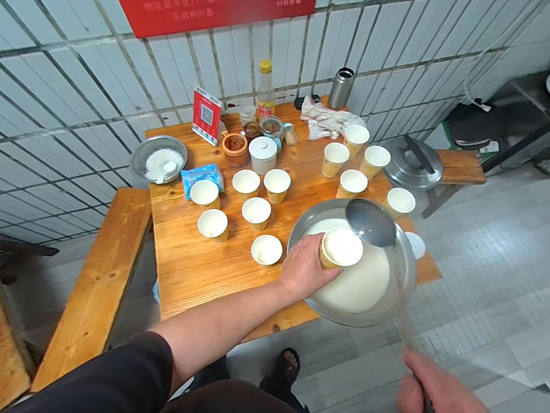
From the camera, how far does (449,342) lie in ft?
3.98

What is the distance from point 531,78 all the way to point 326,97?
1.01 m

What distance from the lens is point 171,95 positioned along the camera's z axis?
81.3 cm

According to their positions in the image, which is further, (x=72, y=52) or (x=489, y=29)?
(x=489, y=29)

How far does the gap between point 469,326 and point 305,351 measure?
0.89 metres

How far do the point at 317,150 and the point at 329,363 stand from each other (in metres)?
1.02

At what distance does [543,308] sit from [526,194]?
749 mm

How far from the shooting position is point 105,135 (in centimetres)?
87.7

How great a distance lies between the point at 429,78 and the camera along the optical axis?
3.523 ft

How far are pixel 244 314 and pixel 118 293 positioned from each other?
2.597ft

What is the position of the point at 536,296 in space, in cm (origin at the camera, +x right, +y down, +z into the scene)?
(143.1, 49.5, 129.2)

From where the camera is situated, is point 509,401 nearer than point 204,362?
No

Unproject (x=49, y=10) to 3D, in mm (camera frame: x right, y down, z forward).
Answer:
(-542, -472, 569)

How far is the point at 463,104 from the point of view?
1234 millimetres

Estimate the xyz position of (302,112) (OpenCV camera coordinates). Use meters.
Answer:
(0.109, -0.370, 0.928)

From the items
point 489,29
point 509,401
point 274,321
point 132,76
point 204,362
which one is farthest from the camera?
point 509,401

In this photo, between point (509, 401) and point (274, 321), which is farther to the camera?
point (509, 401)

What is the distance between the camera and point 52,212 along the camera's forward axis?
43.51 inches

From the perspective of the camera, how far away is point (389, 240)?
1.233 feet

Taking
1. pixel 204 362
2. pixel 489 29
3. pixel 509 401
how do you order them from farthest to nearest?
pixel 509 401
pixel 489 29
pixel 204 362

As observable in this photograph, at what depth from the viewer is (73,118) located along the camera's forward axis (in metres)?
0.81

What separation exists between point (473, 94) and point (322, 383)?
159.0 cm

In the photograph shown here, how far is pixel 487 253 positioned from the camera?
54.88 inches
